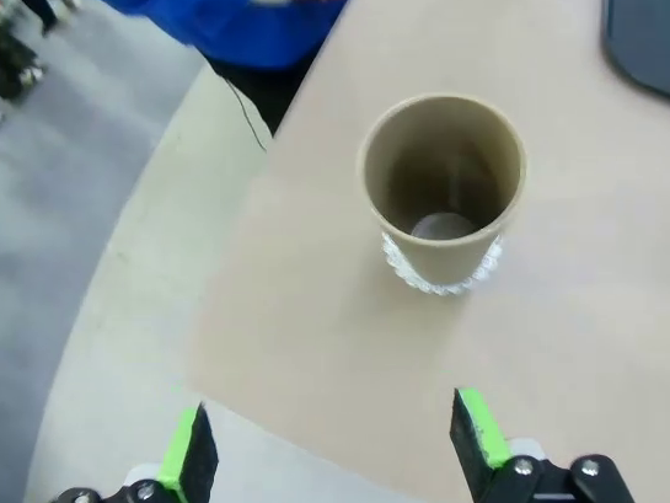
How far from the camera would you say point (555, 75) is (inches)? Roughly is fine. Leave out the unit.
15
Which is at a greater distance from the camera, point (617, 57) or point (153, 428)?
point (153, 428)
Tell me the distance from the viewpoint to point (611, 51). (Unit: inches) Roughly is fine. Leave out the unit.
14
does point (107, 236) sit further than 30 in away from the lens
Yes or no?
Yes.
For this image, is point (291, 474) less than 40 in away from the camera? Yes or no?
No.
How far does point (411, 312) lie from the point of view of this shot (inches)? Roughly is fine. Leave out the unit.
14
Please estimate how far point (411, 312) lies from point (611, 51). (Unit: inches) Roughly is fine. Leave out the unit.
13
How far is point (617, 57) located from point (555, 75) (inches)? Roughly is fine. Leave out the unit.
3
